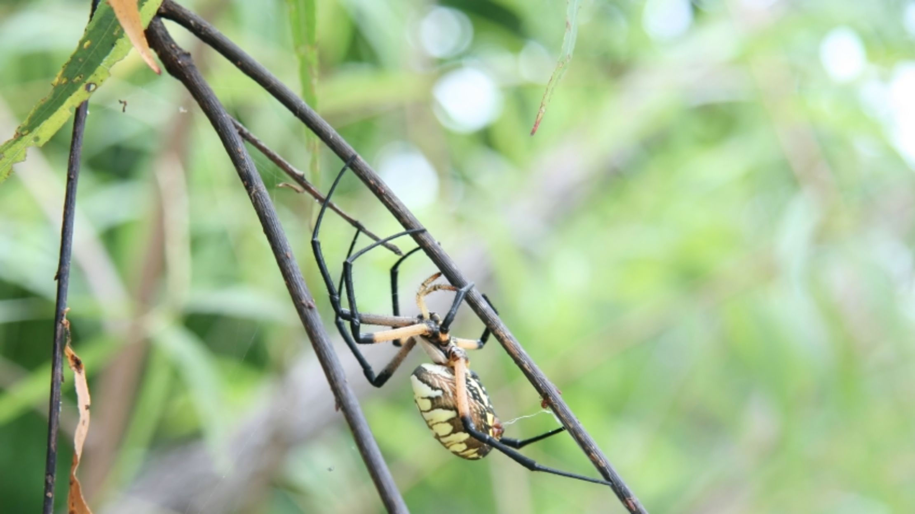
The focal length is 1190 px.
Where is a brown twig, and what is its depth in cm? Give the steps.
Position in the image: (304, 182)
Edges: (232, 122), (401, 253)
Apparent span = √((401 - 232)² + (253 - 122)²) = 214 px
Actual span ≈ 4.3 cm
Distance from the camera = focal length · actual span / apparent span = 1190 · 4.3 / 214 = 23.9 cm
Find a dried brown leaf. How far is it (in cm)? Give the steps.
Position in the image: (80, 426)
Edges: (66, 318), (79, 512)
Apparent span = √((79 - 66)² + (512 - 318)²) = 194 px
Actual span ≈ 3.5 cm
Distance from the camera = focal length · actual span / apparent span = 1190 · 3.5 / 194 = 21.5 cm
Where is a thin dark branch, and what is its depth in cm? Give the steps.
Position in the image: (282, 256)
Edges: (157, 18), (402, 508)
Apparent span = √((402 - 157)² + (508 - 18)²) = 548 px
Actual span ≈ 9.6 cm
Distance from the camera = focal length · actual span / apparent span = 1190 · 9.6 / 548 = 20.8 cm
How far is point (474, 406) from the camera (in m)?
0.298
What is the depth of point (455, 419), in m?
0.295
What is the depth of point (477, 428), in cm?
29.7
